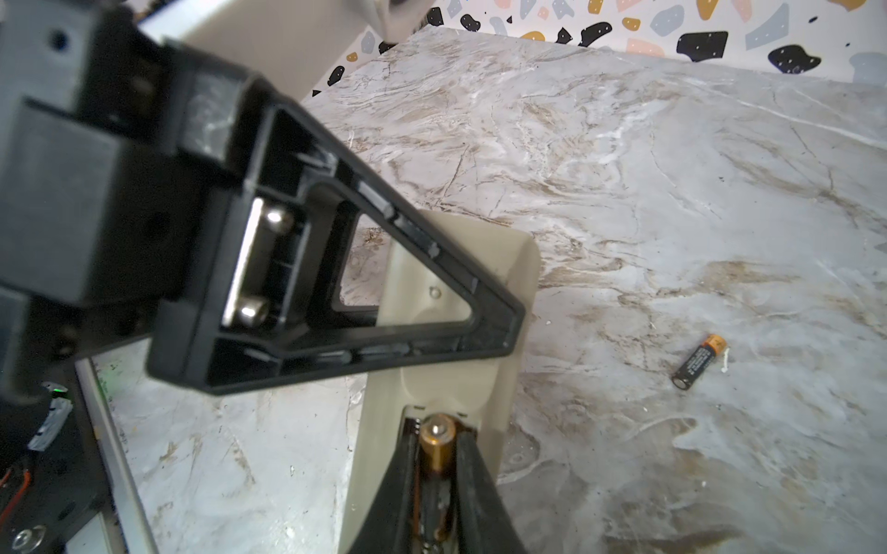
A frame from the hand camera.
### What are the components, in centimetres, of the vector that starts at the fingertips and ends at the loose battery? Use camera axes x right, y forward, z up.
(16.6, 10.2, -0.1)

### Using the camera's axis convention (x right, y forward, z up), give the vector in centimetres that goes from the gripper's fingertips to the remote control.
(0.7, 0.1, 2.0)

